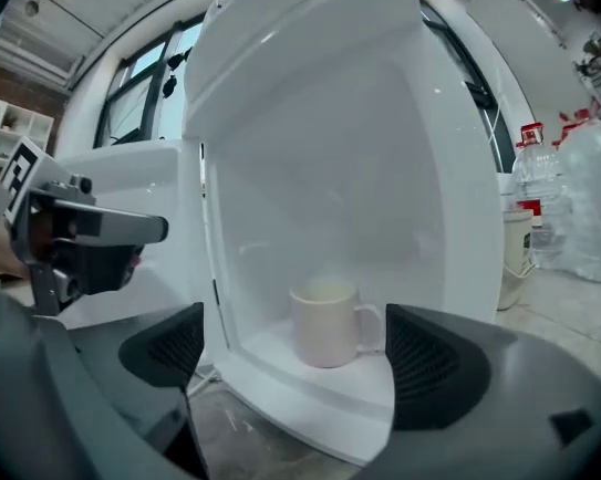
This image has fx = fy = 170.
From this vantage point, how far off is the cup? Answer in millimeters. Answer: 167 mm
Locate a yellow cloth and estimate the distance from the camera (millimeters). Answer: No yellow cloth in this image
